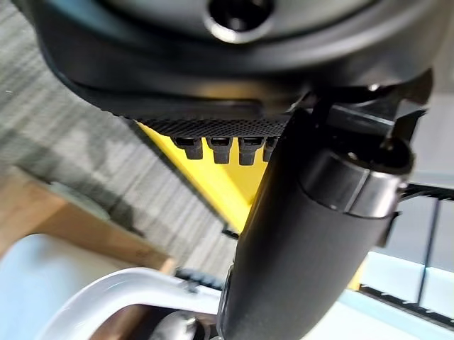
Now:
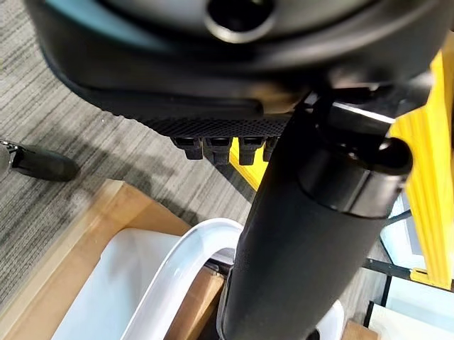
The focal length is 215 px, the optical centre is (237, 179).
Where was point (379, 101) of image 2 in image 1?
on the gripper
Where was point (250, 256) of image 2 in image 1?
on the gripper
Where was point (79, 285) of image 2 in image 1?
out of view
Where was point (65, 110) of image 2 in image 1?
out of view
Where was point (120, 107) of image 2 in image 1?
on the gripper
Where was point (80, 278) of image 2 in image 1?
out of view
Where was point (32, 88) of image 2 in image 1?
out of view
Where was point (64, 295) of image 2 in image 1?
out of view
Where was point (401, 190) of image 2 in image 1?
on the gripper
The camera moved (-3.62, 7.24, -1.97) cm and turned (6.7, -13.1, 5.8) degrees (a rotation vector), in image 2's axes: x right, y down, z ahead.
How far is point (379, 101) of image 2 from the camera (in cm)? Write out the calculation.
Match in image 1: it moves with the camera, so can't triangulate
Depth by eye ≈ 6.2 cm
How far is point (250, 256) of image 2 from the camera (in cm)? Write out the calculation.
Match in image 1: it moves with the camera, so can't triangulate
Depth by eye ≈ 9.8 cm
